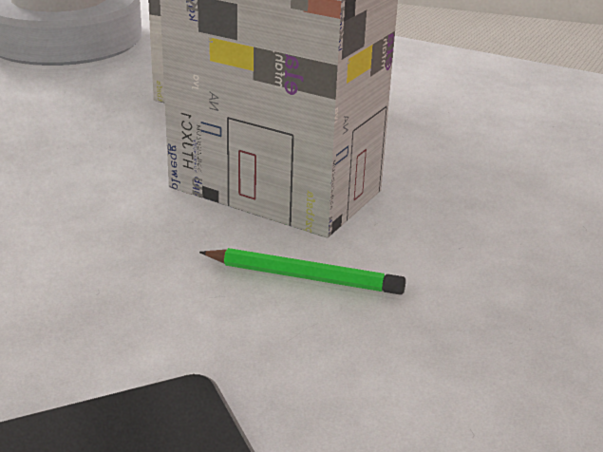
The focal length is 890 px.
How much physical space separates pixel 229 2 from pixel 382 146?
120 mm

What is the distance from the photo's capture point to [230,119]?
461 millimetres

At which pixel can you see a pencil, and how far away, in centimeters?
(310,270), 42.3 centimeters

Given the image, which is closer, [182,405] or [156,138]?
[182,405]

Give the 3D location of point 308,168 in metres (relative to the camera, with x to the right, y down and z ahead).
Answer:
(0.003, -0.029, 0.449)

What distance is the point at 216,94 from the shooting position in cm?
45.9

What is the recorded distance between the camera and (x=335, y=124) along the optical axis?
431 millimetres

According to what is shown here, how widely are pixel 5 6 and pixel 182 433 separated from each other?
1.572ft

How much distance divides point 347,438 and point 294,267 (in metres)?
0.110

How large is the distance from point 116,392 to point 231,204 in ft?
0.550

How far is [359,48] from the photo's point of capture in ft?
1.413

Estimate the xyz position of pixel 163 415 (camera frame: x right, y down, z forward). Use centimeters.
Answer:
(-5.2, 7.1, 33.0)

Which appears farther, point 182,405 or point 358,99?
point 358,99

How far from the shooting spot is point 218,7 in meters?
0.435

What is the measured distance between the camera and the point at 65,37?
661mm

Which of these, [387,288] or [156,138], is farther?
[156,138]

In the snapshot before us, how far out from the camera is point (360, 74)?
44.0 centimetres

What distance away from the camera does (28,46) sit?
663 millimetres
